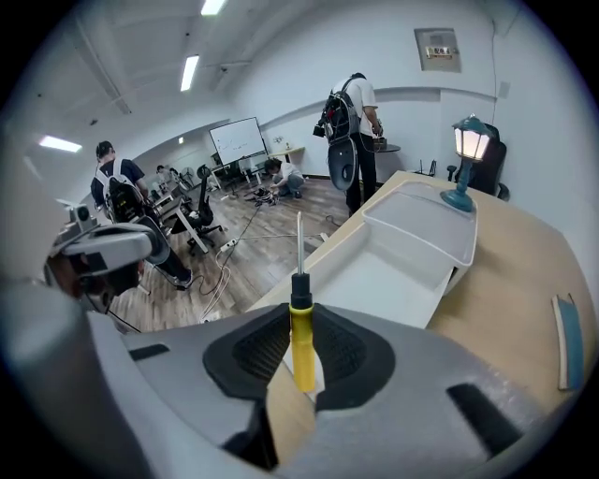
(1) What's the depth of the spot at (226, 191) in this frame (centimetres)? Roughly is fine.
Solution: I'd say 400 cm.
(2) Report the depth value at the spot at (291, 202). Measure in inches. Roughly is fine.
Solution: Looks like 91 in.
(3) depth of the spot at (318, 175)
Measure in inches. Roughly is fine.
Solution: The spot at (318, 175) sits about 115 in away.
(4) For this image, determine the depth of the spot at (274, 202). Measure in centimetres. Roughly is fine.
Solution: That's 239 cm.
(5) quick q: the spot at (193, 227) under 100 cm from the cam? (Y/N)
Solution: N
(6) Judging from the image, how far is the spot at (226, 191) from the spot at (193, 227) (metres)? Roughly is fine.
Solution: Around 2.76 m, point to point.
